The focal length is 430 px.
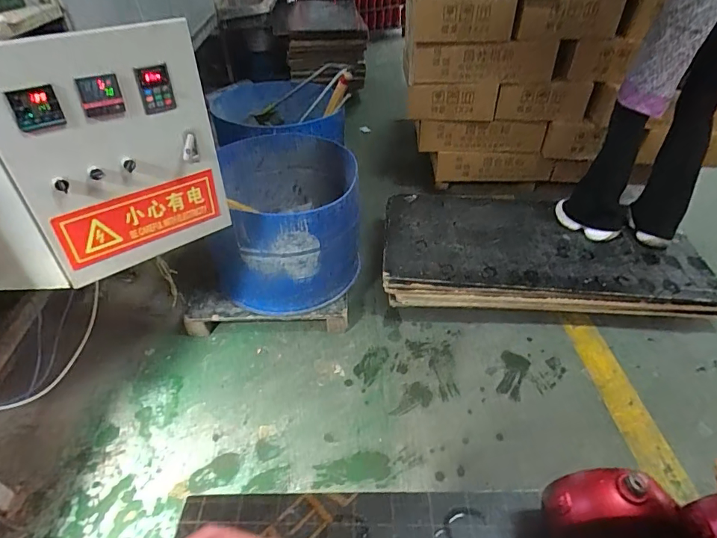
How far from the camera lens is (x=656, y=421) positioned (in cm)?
136.1

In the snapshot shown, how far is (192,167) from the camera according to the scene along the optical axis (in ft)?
3.281

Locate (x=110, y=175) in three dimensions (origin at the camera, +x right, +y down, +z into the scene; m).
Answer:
(-0.514, -0.194, 0.888)

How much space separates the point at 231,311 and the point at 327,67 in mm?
1101

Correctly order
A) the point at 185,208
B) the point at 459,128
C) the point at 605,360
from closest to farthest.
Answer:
the point at 185,208
the point at 605,360
the point at 459,128

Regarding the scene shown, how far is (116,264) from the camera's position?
3.274 feet

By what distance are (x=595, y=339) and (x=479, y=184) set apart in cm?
98.4

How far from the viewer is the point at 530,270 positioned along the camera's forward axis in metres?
1.558

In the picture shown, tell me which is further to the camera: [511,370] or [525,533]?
[511,370]

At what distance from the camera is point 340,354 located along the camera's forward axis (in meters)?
1.539

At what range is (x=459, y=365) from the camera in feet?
5.027

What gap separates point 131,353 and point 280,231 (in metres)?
0.748

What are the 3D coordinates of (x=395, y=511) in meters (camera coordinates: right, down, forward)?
(0.050, 0.329, 0.583)

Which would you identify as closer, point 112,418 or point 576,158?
point 112,418

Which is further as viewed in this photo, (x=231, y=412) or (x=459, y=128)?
(x=459, y=128)

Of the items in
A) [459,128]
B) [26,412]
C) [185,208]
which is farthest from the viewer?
[459,128]

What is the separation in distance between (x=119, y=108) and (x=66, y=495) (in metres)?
1.047

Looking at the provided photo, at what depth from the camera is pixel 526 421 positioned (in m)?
1.361

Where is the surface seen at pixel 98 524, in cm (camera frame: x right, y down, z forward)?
(-69.1, 67.9, 113.9)

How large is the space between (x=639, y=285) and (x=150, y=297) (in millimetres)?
1924

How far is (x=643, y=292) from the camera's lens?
1.481m

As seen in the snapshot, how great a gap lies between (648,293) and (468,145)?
1.005 meters

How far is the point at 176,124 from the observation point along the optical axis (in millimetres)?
935
